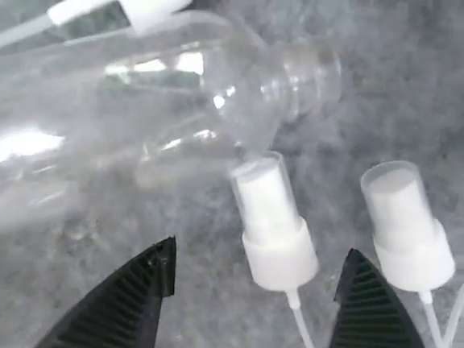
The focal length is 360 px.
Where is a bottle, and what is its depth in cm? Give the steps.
Location: (184, 100)
Endpoints: (114, 33), (153, 188)
Span in the image = √((153 − 114)² + (188 − 33)²) = 160 px
True span ≈ 5.1 cm
Depth = focal length × true span / span in the image = 360 × 5.1 / 160 = 11.5 cm
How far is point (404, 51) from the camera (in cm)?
11.8
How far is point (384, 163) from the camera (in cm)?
13.2
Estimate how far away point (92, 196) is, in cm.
12.9
